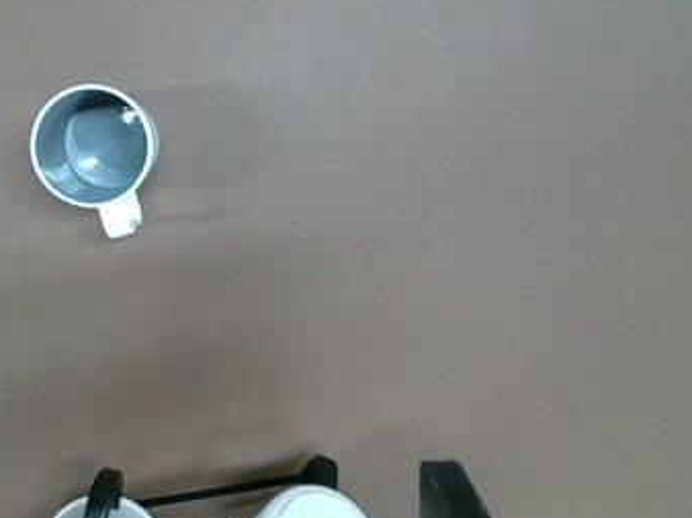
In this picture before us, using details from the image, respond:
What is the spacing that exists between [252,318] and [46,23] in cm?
28.5

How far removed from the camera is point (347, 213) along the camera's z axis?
0.64 m

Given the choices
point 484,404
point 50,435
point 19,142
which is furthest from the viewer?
point 484,404

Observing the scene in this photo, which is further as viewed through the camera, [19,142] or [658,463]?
[658,463]

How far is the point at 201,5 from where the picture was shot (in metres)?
0.59

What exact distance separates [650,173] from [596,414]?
203mm

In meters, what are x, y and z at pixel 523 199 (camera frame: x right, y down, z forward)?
(0.140, -0.049, 0.656)

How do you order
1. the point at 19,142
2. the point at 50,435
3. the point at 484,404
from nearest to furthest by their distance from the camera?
the point at 19,142 < the point at 50,435 < the point at 484,404

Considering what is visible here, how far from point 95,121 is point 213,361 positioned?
0.705ft

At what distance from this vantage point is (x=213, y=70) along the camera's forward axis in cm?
60.5

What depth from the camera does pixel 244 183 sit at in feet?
2.05

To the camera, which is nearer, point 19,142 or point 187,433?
point 19,142

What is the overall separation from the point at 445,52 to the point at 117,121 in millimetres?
264

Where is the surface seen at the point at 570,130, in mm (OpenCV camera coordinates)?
(177, -104, 651)

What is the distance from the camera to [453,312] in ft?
2.18

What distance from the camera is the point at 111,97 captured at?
56.3 centimetres

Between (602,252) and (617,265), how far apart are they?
0.052 feet

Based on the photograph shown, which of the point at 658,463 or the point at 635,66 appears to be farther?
the point at 658,463

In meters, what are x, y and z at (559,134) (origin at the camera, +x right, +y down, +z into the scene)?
(0.169, -0.101, 0.650)

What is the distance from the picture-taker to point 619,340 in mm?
686

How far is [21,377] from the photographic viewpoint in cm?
62.6

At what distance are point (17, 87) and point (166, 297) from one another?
0.20 meters

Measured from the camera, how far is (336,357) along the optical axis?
658mm
